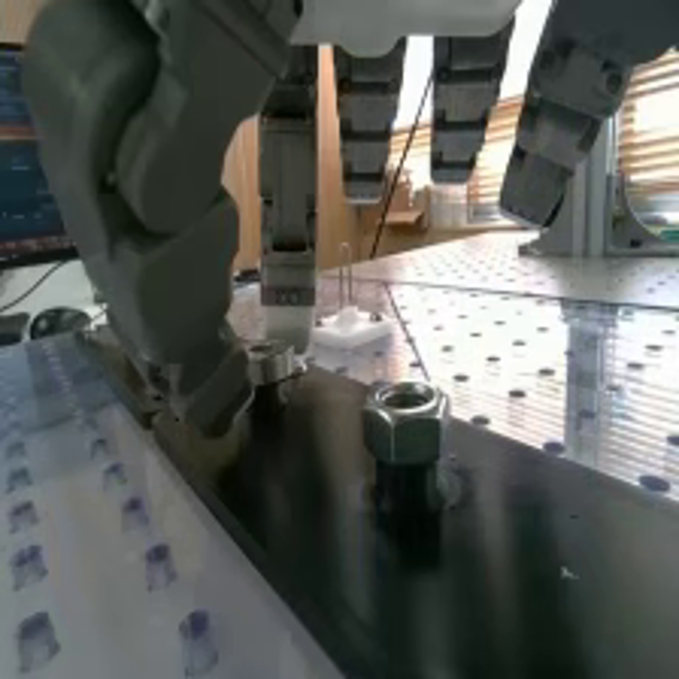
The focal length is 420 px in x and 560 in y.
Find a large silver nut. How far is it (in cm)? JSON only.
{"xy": [404, 422], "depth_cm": 8.9}
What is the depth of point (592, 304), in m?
0.253
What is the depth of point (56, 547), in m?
0.106
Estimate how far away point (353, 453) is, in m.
0.118
